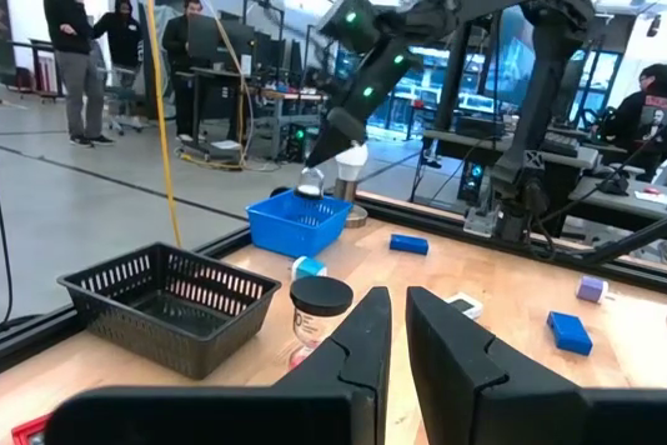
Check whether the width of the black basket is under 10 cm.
No.

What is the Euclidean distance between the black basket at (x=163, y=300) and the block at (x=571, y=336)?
I get 44.1 cm.

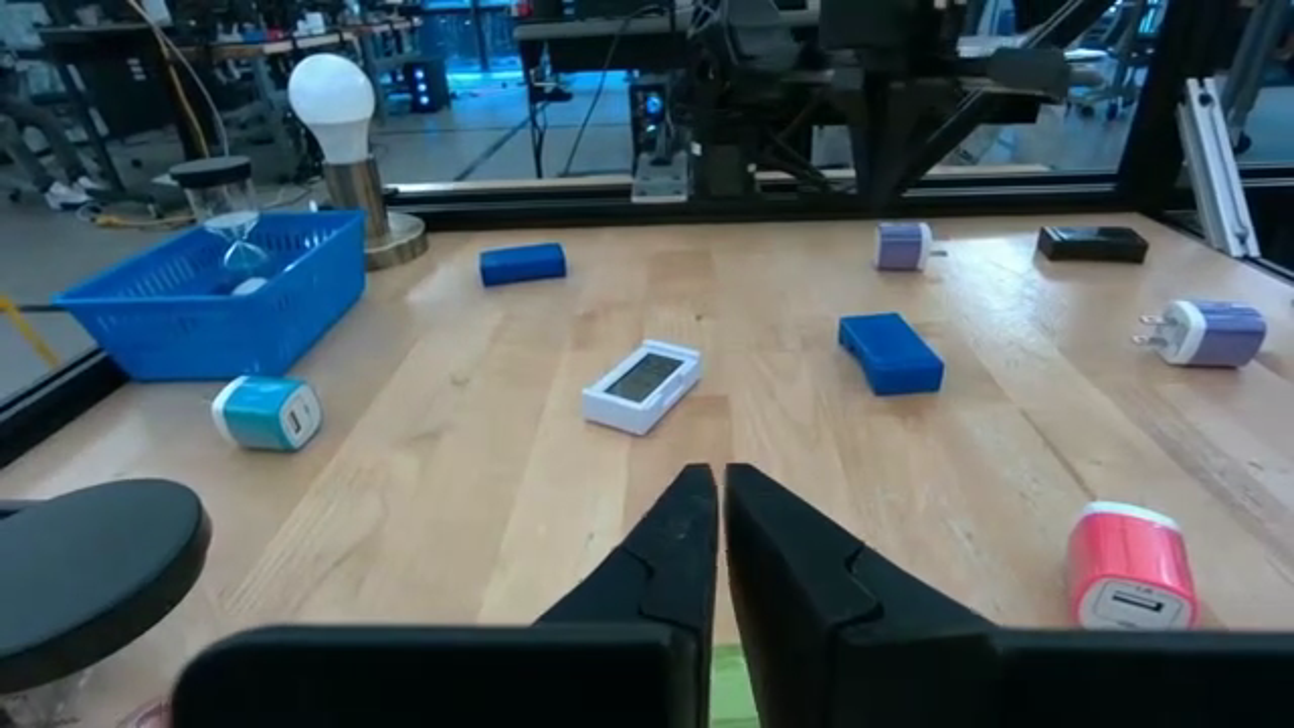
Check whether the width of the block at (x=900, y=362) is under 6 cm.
Yes.

